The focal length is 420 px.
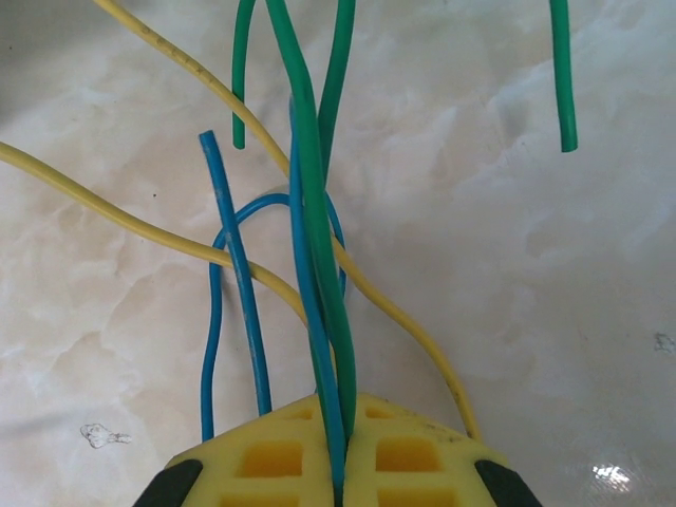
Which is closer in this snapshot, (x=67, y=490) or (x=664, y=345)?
(x=664, y=345)

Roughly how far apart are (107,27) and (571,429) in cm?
17.4

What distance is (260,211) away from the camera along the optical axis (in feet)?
0.38

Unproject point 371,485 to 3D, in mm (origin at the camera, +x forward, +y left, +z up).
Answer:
(58, -5, -32)

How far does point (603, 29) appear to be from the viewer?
0.332 ft

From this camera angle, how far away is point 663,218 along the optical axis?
9.7cm

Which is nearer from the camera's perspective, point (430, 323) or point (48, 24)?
point (430, 323)

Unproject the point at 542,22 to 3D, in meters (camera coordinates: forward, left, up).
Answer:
(0.104, -0.052, 0.060)

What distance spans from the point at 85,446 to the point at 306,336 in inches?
3.03

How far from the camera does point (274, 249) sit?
11.5 cm

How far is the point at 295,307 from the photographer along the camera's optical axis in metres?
0.11

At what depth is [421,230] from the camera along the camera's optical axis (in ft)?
0.35

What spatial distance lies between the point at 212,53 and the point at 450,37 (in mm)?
68

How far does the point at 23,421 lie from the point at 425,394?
0.12 meters

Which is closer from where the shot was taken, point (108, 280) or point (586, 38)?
point (586, 38)

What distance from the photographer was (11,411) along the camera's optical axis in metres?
0.13

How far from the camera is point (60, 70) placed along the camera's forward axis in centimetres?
13.2

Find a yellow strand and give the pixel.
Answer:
(209, 251)
